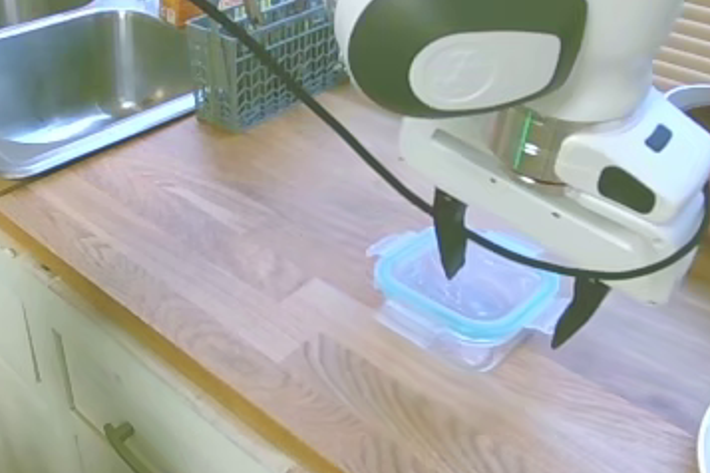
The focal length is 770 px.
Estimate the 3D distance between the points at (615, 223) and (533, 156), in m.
0.069
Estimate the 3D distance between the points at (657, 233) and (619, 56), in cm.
10.6
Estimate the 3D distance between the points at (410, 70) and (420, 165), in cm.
19.7
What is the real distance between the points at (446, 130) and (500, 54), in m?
0.162
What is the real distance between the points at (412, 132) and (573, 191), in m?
0.115
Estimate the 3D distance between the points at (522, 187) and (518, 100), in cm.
13.1
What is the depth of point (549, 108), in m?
0.399
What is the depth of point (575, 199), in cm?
45.6
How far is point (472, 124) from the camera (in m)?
0.479
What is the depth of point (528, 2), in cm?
33.1
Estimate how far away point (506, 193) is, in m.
0.490
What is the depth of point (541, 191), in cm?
47.1
